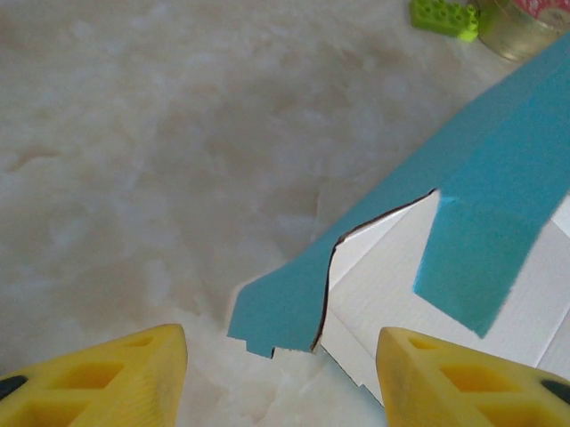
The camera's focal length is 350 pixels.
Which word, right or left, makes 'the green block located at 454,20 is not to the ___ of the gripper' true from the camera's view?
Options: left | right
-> left
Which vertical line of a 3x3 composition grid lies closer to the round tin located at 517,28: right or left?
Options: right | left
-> right
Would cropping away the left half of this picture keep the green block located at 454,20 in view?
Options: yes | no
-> yes
